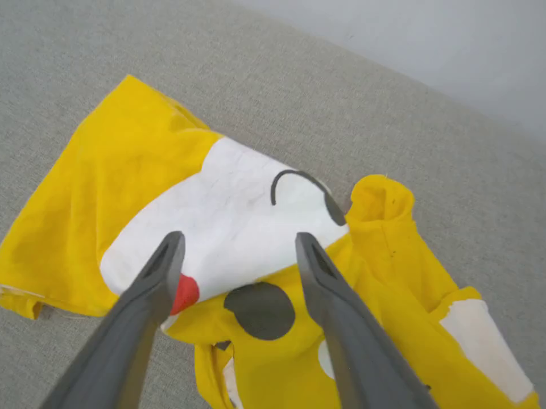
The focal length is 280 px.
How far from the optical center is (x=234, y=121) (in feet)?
0.763

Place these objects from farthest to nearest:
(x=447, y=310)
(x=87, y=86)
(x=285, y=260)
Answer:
(x=87, y=86), (x=447, y=310), (x=285, y=260)

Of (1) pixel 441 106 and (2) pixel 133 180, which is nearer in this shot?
(2) pixel 133 180

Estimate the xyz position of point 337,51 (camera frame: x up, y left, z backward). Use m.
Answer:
(0.162, -0.067, -0.304)

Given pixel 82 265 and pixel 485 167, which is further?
pixel 485 167

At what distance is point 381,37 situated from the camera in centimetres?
40.4

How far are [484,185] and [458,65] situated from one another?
0.731ft

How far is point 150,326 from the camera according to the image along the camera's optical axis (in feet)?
0.236

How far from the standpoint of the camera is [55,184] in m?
0.155

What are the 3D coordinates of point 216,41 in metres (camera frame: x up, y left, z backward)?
(0.161, 0.056, -0.270)

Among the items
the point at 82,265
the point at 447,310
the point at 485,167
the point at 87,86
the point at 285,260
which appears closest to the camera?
the point at 285,260

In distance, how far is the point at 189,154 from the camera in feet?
0.426

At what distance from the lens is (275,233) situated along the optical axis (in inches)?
4.76

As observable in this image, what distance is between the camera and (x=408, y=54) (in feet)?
1.349

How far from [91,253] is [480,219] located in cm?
28.9

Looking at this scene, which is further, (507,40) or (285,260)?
(507,40)

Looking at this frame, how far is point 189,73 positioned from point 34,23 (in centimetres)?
16.1

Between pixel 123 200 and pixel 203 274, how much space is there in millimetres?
55

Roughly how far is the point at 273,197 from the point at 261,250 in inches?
0.95

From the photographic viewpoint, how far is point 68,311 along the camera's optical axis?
0.524 feet

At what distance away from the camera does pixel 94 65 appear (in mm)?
227

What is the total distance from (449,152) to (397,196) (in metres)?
0.105

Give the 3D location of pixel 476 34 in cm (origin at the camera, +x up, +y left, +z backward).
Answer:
(20.7, -24.7, -35.7)
